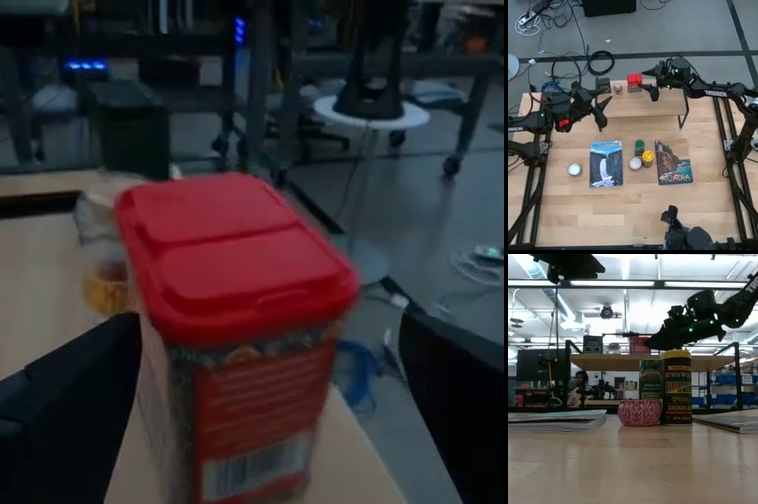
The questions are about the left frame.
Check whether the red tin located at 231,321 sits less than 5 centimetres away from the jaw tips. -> Yes
